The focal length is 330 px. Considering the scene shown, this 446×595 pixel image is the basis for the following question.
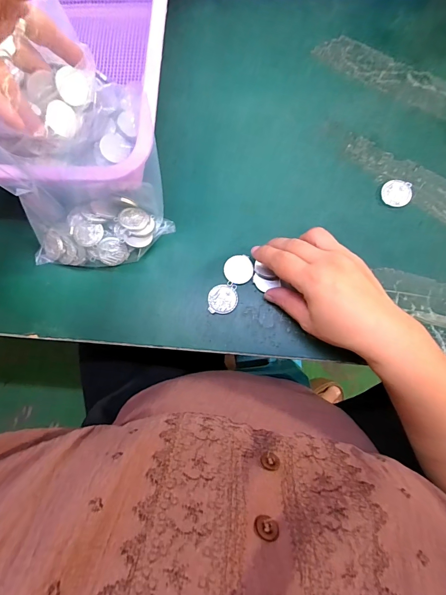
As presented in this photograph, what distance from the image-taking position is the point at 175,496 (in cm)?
18.1

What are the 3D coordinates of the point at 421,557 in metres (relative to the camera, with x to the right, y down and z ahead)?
(0.110, 0.144, 0.183)

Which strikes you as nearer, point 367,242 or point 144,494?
point 144,494

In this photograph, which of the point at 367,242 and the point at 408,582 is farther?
the point at 367,242

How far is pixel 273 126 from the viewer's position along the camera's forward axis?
36.9cm

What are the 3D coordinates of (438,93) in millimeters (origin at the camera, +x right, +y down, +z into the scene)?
(234, -221, 360)

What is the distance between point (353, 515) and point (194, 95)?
1.371 feet

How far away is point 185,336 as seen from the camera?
32.8cm

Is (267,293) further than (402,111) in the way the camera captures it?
No

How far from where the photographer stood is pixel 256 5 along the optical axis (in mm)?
403

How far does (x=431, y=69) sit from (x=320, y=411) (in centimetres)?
39.5

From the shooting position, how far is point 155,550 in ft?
0.51

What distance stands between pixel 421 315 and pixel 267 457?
8.35 inches

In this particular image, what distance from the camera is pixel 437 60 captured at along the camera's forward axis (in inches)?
14.64

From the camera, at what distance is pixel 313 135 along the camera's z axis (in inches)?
14.33

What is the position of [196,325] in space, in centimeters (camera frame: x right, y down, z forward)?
(-2.7, 2.8, 32.9)

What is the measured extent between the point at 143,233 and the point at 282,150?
177mm

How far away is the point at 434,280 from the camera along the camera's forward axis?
0.33 metres

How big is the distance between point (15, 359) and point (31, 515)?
1.07 m

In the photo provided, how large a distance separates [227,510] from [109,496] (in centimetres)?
6.3

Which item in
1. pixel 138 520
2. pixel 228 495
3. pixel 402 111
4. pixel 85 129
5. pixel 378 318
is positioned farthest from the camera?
pixel 402 111

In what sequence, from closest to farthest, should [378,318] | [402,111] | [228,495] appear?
[228,495]
[378,318]
[402,111]

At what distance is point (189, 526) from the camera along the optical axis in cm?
16.8
